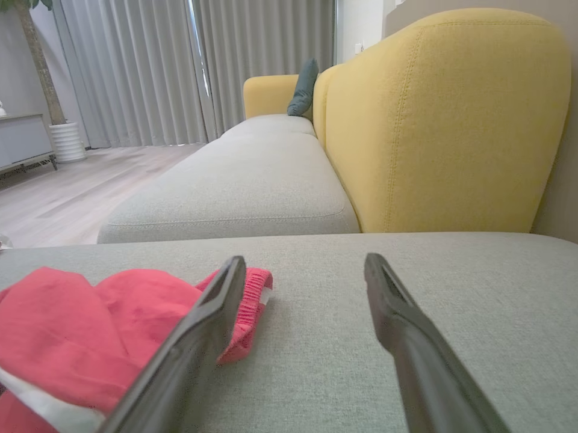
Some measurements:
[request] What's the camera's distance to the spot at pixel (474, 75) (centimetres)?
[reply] 43.9 cm
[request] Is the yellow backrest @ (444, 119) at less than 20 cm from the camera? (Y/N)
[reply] N
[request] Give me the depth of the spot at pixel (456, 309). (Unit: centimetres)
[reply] 25.2 cm
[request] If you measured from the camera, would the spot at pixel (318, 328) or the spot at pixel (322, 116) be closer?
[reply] the spot at pixel (318, 328)
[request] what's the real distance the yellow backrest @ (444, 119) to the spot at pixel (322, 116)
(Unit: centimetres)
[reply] 125.3 cm
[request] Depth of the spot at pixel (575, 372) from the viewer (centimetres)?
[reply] 18.4 cm
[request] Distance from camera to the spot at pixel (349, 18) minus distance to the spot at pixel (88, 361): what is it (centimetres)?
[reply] 239.6 cm
